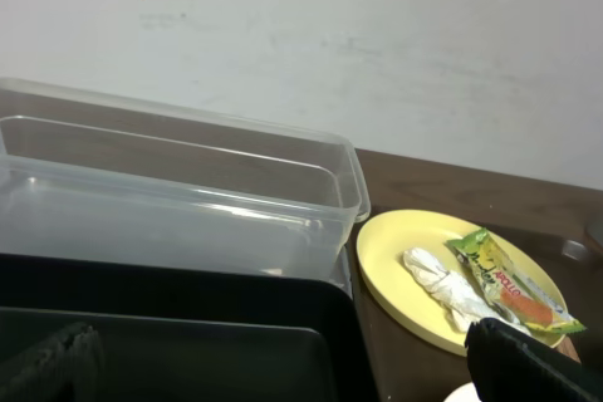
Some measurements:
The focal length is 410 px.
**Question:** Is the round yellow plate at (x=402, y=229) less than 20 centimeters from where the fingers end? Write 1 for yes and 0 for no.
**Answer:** 0

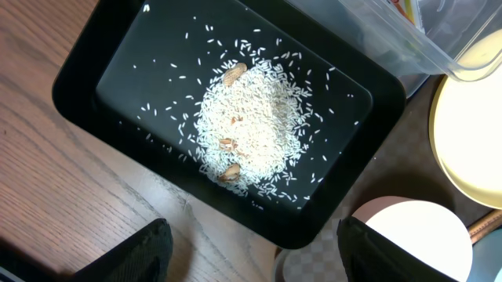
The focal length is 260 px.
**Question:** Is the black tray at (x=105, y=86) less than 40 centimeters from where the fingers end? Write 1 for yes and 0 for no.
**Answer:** 1

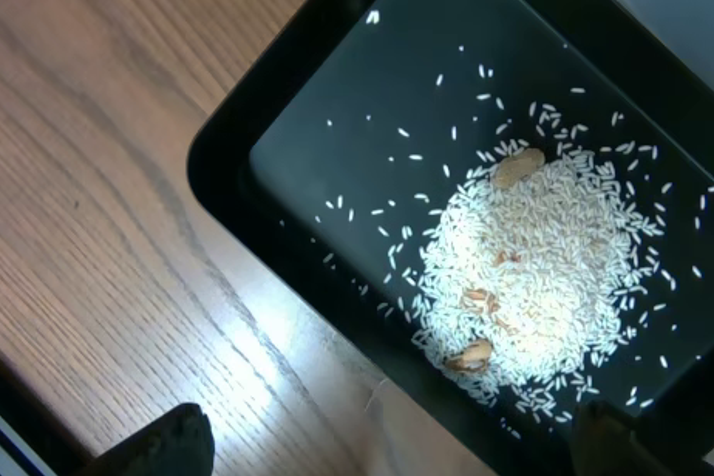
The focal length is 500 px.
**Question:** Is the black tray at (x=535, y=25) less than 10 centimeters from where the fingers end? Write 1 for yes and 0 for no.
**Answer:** 0

